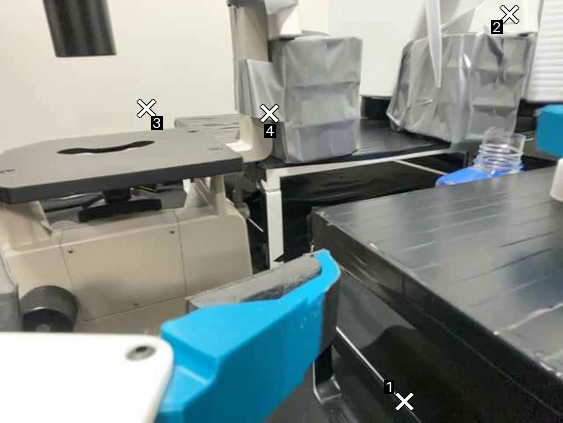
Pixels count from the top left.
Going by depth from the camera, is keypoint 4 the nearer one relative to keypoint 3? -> Yep.
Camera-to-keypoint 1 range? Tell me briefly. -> Roughly 213 mm.
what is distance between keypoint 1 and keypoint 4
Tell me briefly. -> About 251 mm apart.
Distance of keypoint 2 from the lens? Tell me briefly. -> Somewhere near 404 mm.
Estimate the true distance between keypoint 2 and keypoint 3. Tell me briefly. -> About 753 mm apart.
